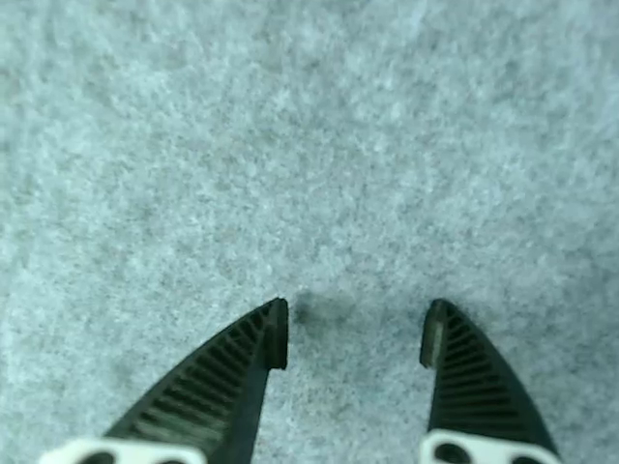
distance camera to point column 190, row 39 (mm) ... 106
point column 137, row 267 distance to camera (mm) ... 124
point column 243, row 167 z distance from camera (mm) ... 113
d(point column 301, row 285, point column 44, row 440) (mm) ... 107
